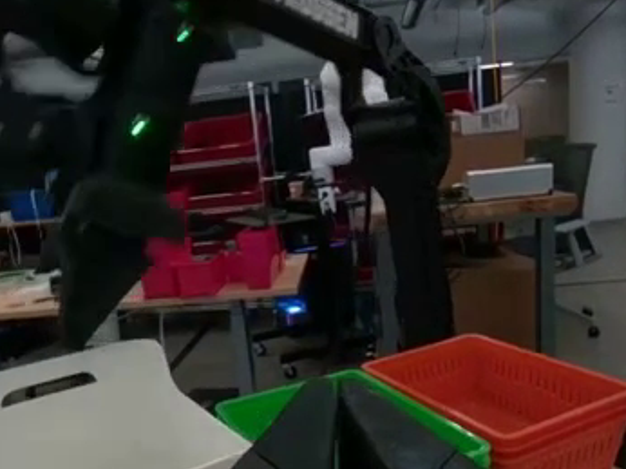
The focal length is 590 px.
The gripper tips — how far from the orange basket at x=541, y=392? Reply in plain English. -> 35.6 cm.
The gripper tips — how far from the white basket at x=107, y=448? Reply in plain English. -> 30.9 cm.
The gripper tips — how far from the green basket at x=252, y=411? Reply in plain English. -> 31.0 cm.
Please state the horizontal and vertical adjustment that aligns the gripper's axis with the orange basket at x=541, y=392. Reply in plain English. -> The gripper should go 16.9 cm to the right and 14.4 cm down.
